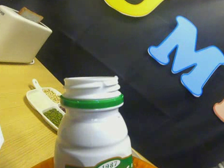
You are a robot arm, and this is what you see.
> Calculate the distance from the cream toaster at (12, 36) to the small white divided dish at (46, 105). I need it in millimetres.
302
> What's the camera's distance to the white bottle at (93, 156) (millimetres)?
78
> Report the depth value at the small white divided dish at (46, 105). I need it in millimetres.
371
